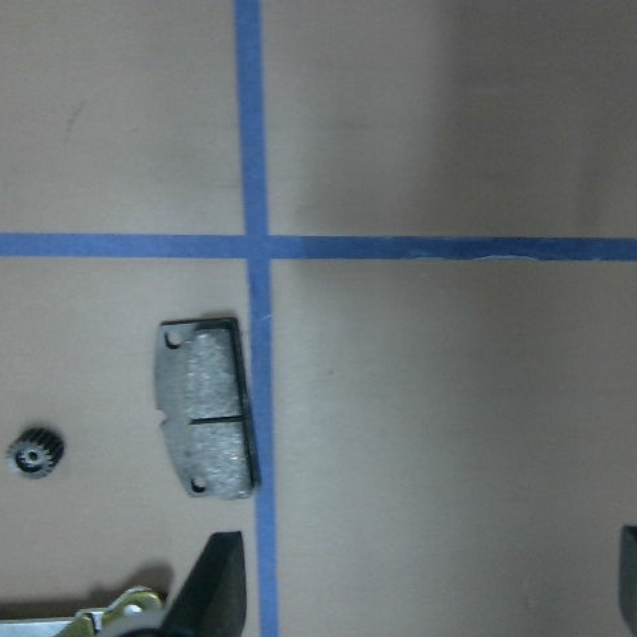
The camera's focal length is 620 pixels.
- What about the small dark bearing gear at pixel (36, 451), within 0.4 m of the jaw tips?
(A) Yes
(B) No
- (A) Yes
